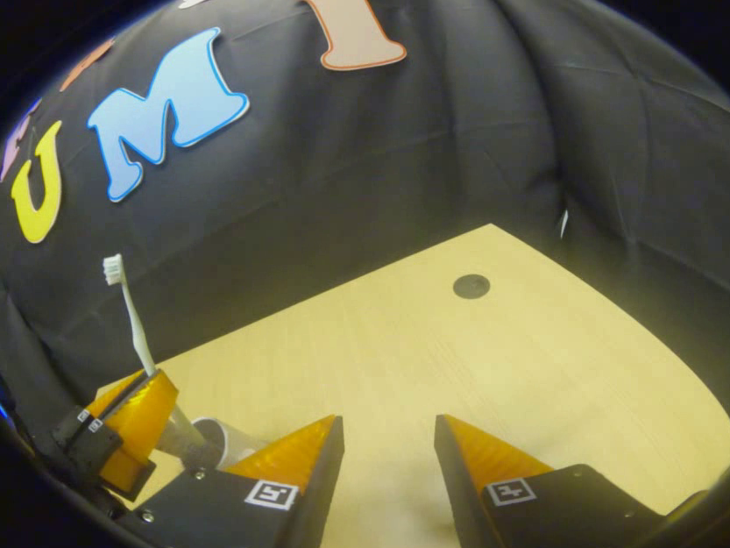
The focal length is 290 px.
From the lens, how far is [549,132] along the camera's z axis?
45.7 centimetres

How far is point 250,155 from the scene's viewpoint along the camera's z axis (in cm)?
41.0

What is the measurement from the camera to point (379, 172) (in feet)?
1.60

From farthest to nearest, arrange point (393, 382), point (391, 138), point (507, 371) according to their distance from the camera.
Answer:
point (391, 138) > point (393, 382) > point (507, 371)

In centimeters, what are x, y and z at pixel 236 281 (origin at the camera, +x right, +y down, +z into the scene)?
(-25.8, 1.4, 52.2)

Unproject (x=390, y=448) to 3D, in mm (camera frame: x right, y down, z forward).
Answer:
(22, 197, 230)

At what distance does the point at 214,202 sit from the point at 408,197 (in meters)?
0.36

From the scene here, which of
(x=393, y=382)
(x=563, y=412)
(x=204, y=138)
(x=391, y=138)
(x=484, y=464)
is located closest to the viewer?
(x=484, y=464)

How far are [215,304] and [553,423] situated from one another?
0.61 meters

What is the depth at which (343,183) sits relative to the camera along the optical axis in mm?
483

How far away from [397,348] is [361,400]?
3.61 inches

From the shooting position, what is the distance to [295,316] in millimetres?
483

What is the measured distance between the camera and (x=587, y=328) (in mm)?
265

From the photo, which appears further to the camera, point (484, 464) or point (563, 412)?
point (563, 412)

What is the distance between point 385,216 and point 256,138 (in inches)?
11.51

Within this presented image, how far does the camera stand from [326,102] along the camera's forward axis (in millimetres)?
396

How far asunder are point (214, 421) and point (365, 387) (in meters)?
0.18

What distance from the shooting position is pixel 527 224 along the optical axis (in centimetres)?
59.0

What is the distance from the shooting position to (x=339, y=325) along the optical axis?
1.396 feet

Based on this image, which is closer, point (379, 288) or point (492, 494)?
point (492, 494)

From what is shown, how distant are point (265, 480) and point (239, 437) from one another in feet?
0.64

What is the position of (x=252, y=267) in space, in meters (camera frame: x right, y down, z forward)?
(-0.217, -0.016, 0.516)
